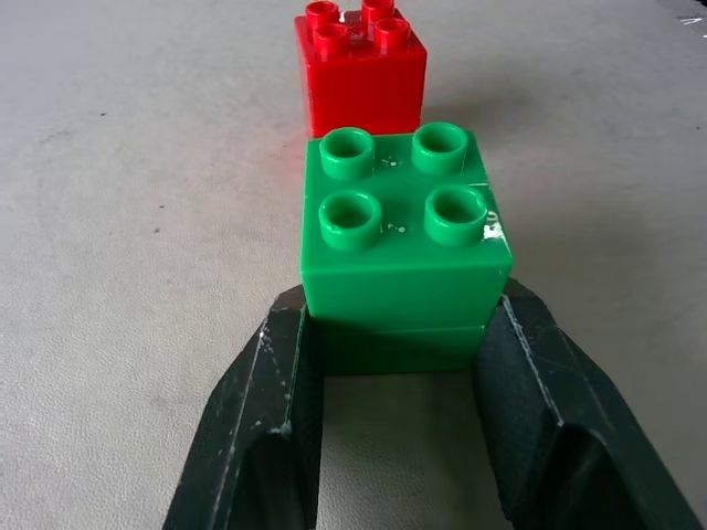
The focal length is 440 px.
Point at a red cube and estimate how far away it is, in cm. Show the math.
Pixel: (361, 57)
Opposite edges: (301, 69), (426, 65)
Span in pixels = sqrt((426 - 301)**2 + (69 - 65)**2) = 125 px
Actual span ~ 3.2 cm
Depth = focal length * actual span / span in pixels = 440 * 3.2 / 125 = 11.3 cm
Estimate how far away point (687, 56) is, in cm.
19.0
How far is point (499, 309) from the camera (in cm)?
7.7
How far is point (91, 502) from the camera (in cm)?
8.0
